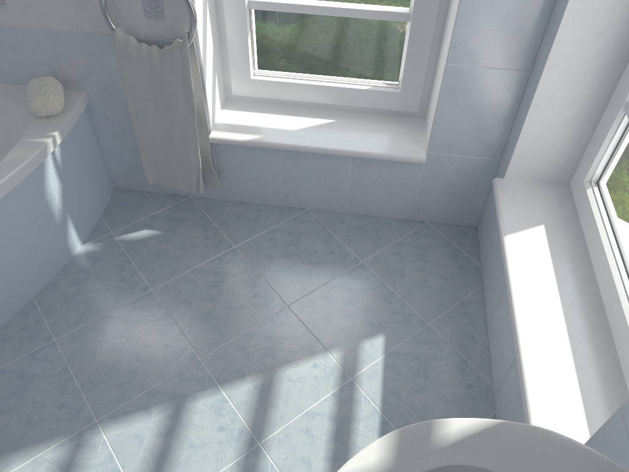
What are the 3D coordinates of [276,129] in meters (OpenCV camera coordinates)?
(-0.14, -0.38, 1.95)

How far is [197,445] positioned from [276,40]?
1318 mm

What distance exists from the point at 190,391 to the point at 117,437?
23 cm

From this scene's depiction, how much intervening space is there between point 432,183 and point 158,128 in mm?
989

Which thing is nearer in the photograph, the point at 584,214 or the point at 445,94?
the point at 584,214

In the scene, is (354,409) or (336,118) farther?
(336,118)

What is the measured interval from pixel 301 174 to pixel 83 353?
954 mm

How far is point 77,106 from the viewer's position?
1.83 meters

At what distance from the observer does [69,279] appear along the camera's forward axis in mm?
1889

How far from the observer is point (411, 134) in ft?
6.39

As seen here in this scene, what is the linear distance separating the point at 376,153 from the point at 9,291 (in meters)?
1.27

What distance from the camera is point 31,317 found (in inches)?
70.0

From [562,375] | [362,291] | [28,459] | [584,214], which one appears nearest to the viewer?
[562,375]

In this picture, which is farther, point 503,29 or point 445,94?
point 445,94

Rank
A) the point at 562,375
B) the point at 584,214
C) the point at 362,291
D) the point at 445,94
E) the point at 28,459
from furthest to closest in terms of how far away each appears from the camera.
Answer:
the point at 362,291 > the point at 445,94 > the point at 584,214 > the point at 28,459 > the point at 562,375

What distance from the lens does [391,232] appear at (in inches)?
81.7

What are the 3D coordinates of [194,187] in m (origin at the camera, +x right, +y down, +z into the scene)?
(-0.45, -0.18, 2.03)

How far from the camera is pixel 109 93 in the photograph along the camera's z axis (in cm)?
188

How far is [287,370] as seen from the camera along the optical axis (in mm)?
1668

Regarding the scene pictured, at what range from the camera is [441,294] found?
188cm

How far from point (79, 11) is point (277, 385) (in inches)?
50.7

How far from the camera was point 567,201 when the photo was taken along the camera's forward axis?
172 centimetres

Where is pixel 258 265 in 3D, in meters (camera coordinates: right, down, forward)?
(-0.20, 0.11, 1.95)
